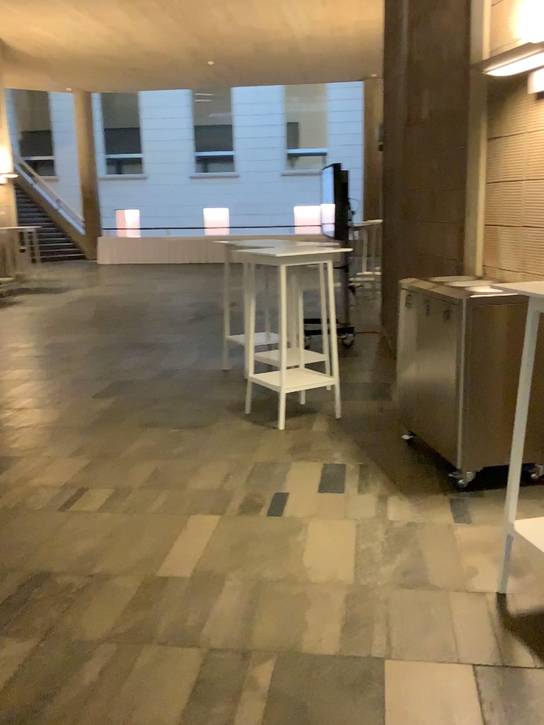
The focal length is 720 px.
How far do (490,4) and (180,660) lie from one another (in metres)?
3.84

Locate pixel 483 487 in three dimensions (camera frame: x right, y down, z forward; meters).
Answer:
(1.10, 0.65, 3.76)

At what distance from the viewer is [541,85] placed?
3.67m

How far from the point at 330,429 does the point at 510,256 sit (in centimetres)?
159

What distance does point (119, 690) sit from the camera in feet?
7.38

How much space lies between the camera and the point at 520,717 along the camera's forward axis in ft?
6.86

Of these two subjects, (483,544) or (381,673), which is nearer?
(381,673)

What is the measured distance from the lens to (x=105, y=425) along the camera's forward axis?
492cm

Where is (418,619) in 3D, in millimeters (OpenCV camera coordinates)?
(525, 919, 2592)

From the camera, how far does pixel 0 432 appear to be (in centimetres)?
478

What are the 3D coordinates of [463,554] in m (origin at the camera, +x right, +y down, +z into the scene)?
(0.80, 0.81, 3.03)

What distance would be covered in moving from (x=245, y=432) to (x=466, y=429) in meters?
1.61

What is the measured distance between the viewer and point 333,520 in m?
3.42

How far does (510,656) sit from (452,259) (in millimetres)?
3061

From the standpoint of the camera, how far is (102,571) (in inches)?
117

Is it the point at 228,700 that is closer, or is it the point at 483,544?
the point at 228,700

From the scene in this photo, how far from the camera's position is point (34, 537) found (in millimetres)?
3290

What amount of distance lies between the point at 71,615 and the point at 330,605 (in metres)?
0.95

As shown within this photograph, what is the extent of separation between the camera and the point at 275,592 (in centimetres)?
280

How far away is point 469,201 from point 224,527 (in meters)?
2.62
